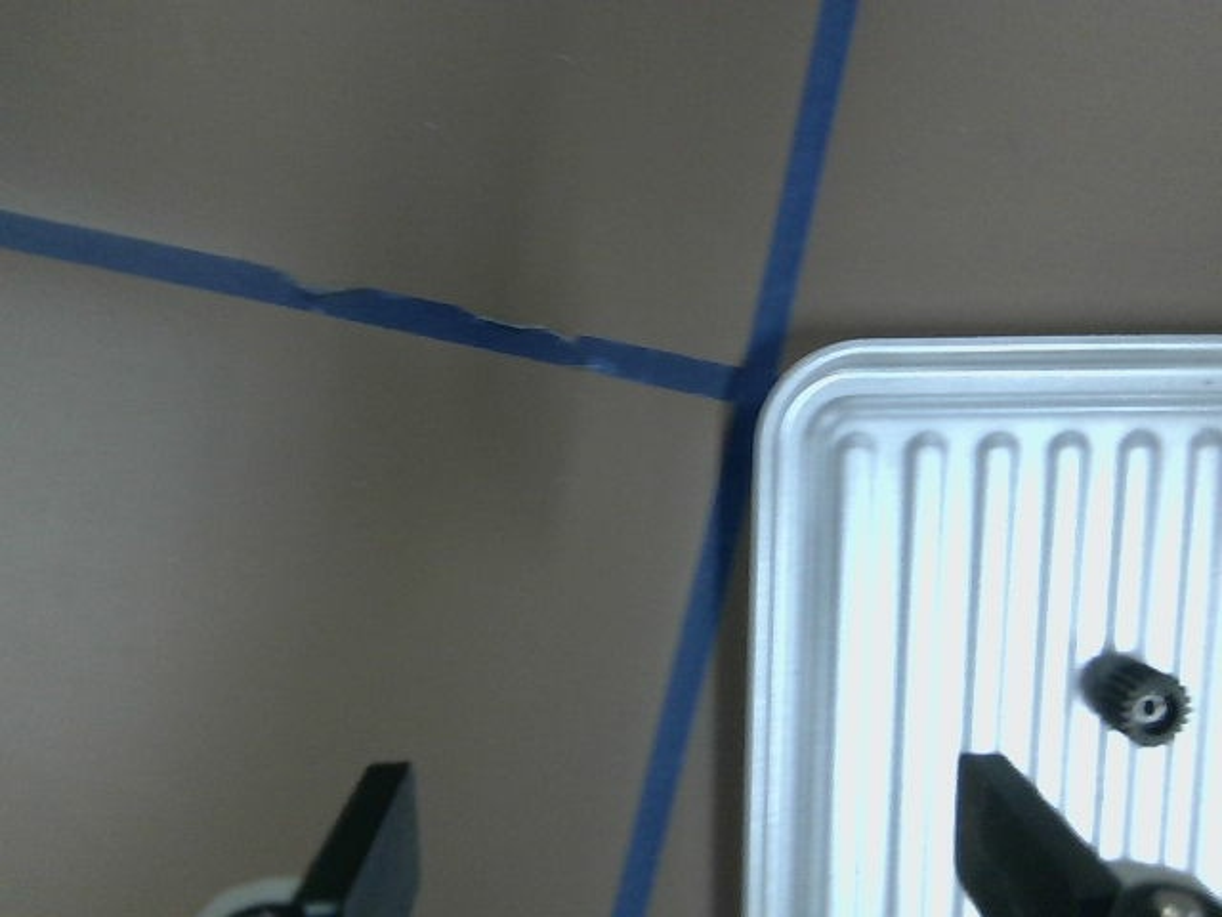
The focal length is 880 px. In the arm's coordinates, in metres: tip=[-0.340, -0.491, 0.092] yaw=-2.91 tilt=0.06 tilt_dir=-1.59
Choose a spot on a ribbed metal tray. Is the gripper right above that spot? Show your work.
Ribbed metal tray: at (990, 511)
Going straight down, the gripper lands at: (654, 653)
Error right in the picture ≈ 0.094 m
Error up in the picture ≈ 0.038 m
Picture right, in the arm's axes = (cos(yaw), sin(yaw)) = (cos(-2.91), sin(-2.91)) = (-0.973, -0.230)
Picture up, in the arm's axes = (-sin(yaw), cos(yaw)) = (0.230, -0.973)
Move = error right * picture right + error up * picture up = 0.094 * (-0.973, -0.230) + 0.038 * (0.230, -0.973) = (-0.083, -0.059) m
Target = tip + move = (-0.340, -0.491) + (-0.083, -0.059) = (-0.423, -0.550) m
Distance to move = sqrt((-0.083)^2 + (-0.059)^2) = 0.102 m
Lined up (within 0.02 m)? 0.102 >= 0.02, so no
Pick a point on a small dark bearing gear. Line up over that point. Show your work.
Small dark bearing gear: at (1138, 698)
Going straight down, the gripper lands at: (654, 653)
Error right in the picture ≈ 0.133 m
Error up in the picture ≈ -0.013 m
Picture right, in the arm's axes = (cos(yaw), sin(yaw)) = (cos(-2.91), sin(-2.91)) = (-0.973, -0.230)
Picture up, in the arm's axes = (-sin(yaw), cos(yaw)) = (0.230, -0.973)
Move = error right * picture right + error up * picture up = 0.133 * (-0.973, -0.230) + (-0.013) * (0.230, -0.973) = (-0.132, -0.018) m
Target = tip + move = (-0.340, -0.491) + (-0.132, -0.018) = (-0.472, -0.509) m
Distance to move = sqrt((-0.132)^2 + (-0.018)^2) = 0.133 m
Lined up before the move (within 0.02 m)? 0.133 >= 0.02, so no
